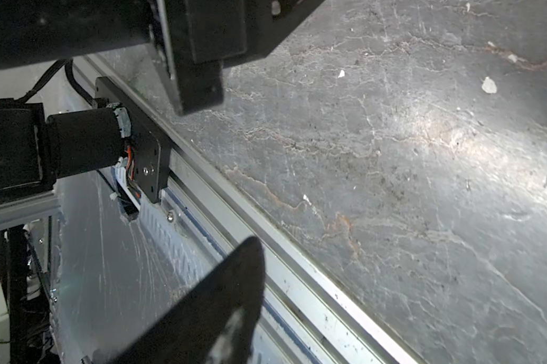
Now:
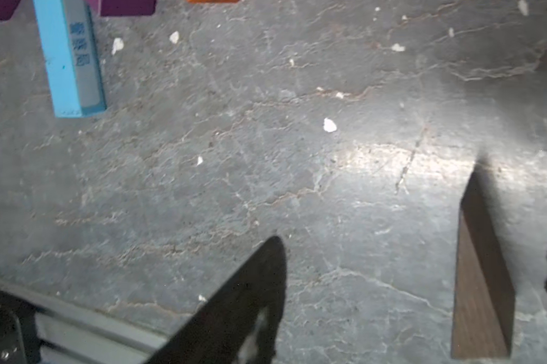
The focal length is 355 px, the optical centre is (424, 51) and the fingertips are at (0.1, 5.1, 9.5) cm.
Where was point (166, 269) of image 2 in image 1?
[282, 159]
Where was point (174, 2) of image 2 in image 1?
out of view
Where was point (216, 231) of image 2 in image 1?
[337, 145]
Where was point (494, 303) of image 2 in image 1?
out of view
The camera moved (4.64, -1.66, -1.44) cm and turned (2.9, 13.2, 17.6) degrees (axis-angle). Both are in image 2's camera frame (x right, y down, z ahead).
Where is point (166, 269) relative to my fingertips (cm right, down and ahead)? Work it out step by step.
In image 1: (282, 159)
Lens distortion: small
With the camera's turn undone = (282, 159) rotated by (-2.9, -13.2, -17.6) degrees = (223, 250)
Shift in x = 223 − 166 = 57 px
Pixels from centre = 223 − 424 = -201 px
Depth = (focal length × move right − pixels from centre × move ahead) ÷ shift = (355 × 4.64 − (-201) × (-1.44)) ÷ 57 = (1647.2 − 289.44) ÷ 57 = 1357.76 ÷ 57 = 23.8 cm
Right of the camera ≈ -17.3 cm
Down from the camera ≈ 13.6 cm
From the fingertips = (right, down, depth) − fingertips = (-17.3, 13.6, 23.8) − (0.1, 5.1, 9.5) = (-17.4, 8.5, 14.3) cm
Would the fingertips close on that exact spot? no
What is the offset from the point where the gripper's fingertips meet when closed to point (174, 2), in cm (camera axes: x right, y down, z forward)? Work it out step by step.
In image 1: out of view, so can't triangulate
Depth by eye ≈ 20.8 cm
Right of the camera ≈ -14.6 cm
Down from the camera ≈ -2.7 cm
From the fingertips = (right, down, depth) − fingertips = (-14.6, -2.7, 20.8) − (0.1, 5.1, 9.5) = (-14.7, -7.8, 11.3) cm
Would the fingertips close on that exact spot? no
